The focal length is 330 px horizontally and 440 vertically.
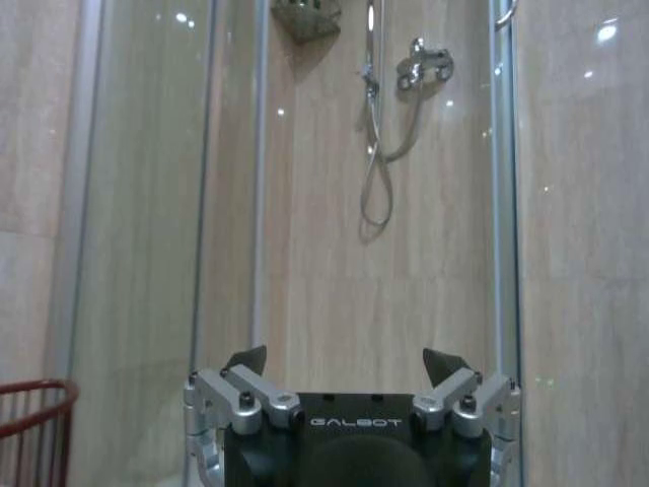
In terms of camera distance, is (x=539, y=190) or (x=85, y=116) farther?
(x=539, y=190)

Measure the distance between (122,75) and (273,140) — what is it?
2.074 ft

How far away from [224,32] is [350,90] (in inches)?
35.34

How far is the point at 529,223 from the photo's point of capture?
3.372 feet

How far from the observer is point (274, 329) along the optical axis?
1.312 m

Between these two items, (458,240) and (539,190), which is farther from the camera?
(458,240)

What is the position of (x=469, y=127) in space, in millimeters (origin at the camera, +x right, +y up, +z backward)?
(501, 324, -1189)

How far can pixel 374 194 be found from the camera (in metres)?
1.312

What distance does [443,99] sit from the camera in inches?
48.84

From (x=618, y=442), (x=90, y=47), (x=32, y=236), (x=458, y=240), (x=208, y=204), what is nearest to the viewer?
(x=208, y=204)

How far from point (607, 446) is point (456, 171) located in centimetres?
73.8

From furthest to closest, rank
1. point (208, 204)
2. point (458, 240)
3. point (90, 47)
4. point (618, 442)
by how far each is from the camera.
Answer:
point (458, 240), point (618, 442), point (90, 47), point (208, 204)

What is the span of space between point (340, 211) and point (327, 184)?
112 mm

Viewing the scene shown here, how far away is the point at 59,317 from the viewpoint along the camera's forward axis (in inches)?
27.01

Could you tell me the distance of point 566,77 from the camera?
102.8cm

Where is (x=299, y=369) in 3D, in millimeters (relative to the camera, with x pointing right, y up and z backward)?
(-120, -373, -1355)

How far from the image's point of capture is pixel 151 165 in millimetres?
710

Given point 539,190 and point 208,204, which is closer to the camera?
point 208,204

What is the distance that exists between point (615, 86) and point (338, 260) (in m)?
0.961

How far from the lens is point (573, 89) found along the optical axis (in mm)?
1013

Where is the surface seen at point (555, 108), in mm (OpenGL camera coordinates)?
(705, 327, -1032)

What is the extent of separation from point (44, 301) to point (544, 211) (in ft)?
4.267

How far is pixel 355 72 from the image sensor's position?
1.398 m
